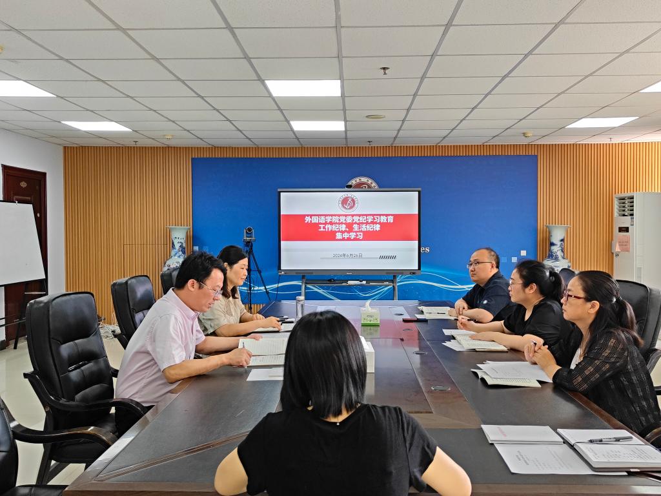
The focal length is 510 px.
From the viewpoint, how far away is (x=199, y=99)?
503 centimetres

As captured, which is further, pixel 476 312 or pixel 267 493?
pixel 476 312

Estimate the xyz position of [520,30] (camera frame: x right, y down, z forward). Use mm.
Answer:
(1243, -1420, 3338)

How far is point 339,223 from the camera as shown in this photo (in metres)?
7.70

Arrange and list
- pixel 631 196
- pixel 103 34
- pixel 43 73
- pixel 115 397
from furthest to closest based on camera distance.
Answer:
pixel 631 196
pixel 43 73
pixel 103 34
pixel 115 397

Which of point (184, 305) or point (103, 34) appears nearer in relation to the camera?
point (184, 305)

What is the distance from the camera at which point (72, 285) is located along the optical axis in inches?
320

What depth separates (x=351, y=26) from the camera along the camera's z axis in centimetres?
326

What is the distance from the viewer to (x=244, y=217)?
26.1 ft

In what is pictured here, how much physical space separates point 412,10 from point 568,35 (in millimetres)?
1160

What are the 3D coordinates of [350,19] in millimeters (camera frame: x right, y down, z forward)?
(121, -1409, 3143)

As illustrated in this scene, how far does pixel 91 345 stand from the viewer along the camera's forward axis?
8.30 feet

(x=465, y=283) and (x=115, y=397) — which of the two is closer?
(x=115, y=397)

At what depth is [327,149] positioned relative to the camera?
7910 mm

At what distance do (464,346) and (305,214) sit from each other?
5140 mm

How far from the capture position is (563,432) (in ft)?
5.18

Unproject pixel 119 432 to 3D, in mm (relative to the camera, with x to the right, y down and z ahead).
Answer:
(-966, 845, 2340)

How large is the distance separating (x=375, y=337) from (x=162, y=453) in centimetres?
179

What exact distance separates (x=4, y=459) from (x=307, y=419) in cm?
120

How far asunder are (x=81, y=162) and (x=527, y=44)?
22.6 feet

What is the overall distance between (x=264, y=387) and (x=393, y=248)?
5.73 meters

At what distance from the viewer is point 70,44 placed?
353 cm

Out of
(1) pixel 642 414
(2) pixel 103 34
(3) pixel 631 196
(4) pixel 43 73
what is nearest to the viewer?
(1) pixel 642 414
